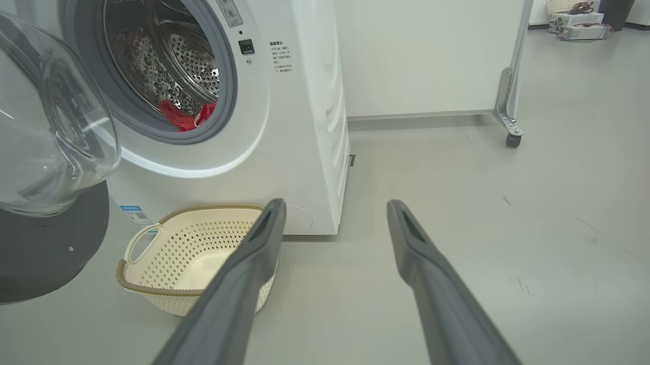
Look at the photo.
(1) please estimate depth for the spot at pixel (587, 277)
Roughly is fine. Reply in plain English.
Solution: 0.50 meters.
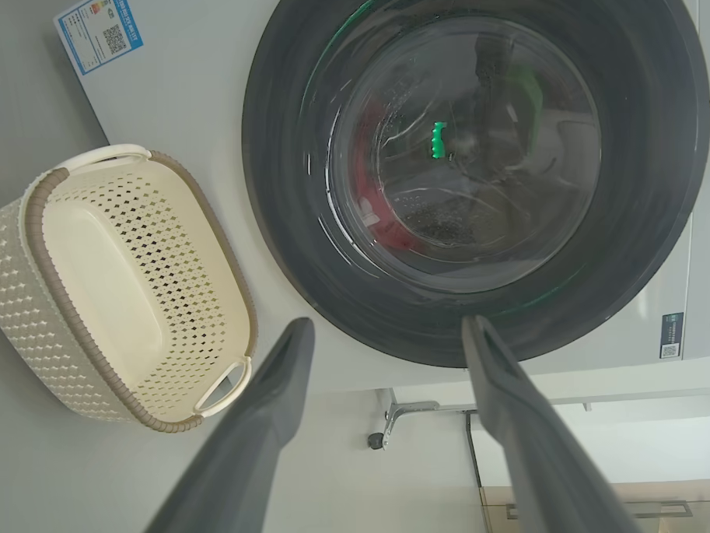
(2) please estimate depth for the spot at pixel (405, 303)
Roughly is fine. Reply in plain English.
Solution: 0.50 meters.
